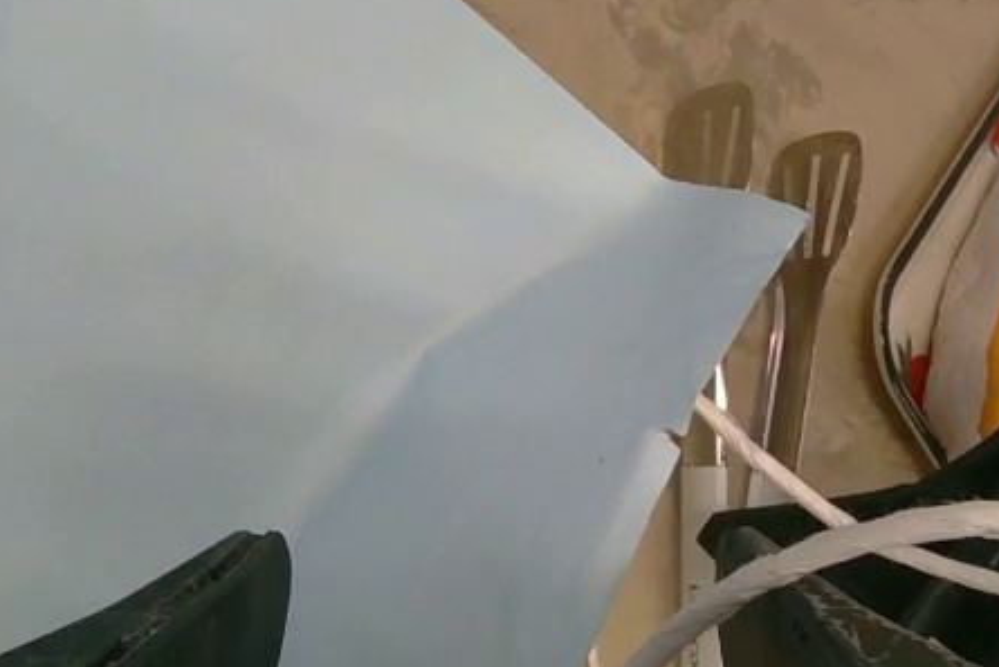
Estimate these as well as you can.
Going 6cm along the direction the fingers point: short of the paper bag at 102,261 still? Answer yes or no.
yes
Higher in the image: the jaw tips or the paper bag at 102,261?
the paper bag at 102,261
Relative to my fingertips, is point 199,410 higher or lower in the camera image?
higher
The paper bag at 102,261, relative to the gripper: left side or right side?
left
